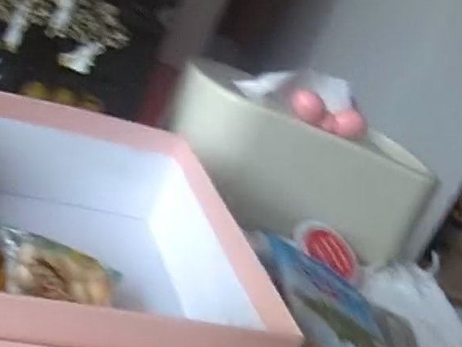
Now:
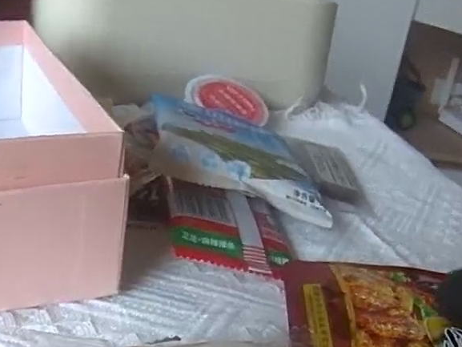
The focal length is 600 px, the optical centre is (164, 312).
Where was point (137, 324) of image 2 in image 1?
out of view
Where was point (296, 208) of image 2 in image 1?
out of view
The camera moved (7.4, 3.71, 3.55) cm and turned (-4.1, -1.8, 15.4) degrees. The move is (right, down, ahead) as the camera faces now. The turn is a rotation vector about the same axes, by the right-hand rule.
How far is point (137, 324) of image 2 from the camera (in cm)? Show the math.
Same point in image 1: out of view, so can't triangulate
Depth ≈ 22.3 cm
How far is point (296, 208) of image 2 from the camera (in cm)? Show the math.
Same point in image 1: out of view, so can't triangulate
Depth ≈ 27.7 cm
